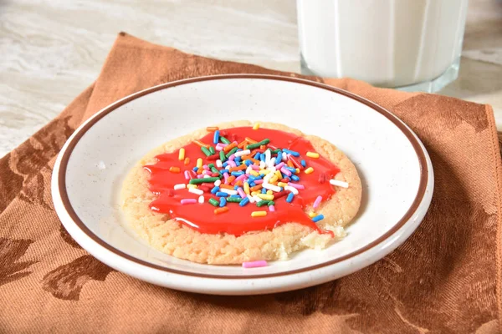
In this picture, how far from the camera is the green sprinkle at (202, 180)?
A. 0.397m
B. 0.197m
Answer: A. 0.397m
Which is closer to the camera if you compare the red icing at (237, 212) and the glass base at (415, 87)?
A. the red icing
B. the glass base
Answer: A. the red icing
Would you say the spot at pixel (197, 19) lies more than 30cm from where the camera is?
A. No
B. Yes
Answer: B. Yes
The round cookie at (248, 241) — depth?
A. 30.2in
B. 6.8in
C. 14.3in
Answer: C. 14.3in
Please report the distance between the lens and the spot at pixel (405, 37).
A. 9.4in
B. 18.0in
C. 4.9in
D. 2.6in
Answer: B. 18.0in
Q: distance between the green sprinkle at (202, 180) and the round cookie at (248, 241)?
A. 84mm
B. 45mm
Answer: B. 45mm
